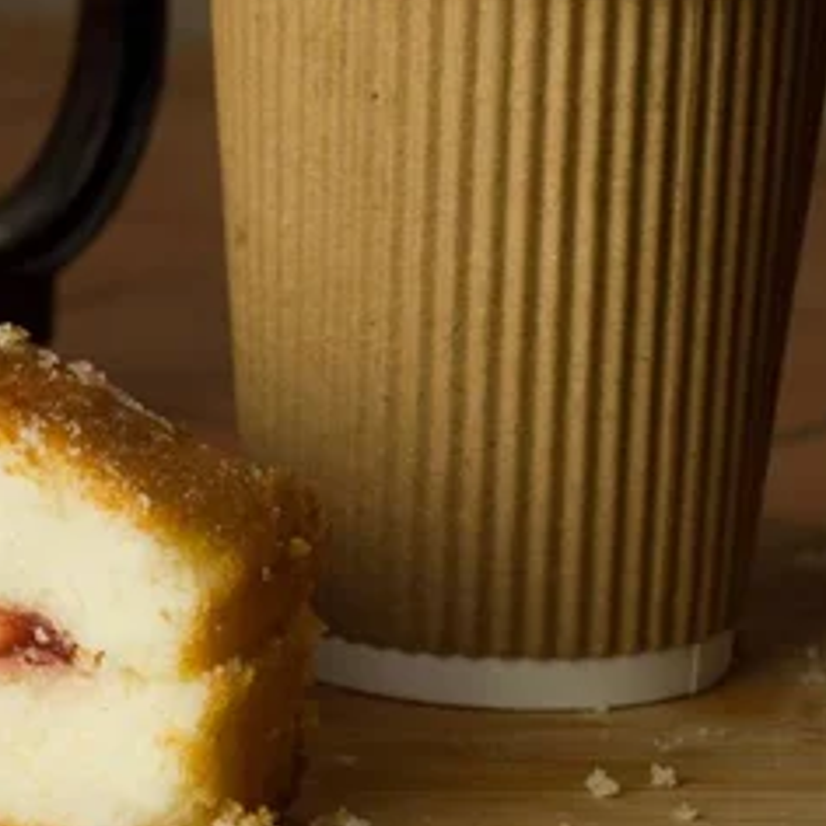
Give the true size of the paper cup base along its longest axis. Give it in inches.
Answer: 2 inches.
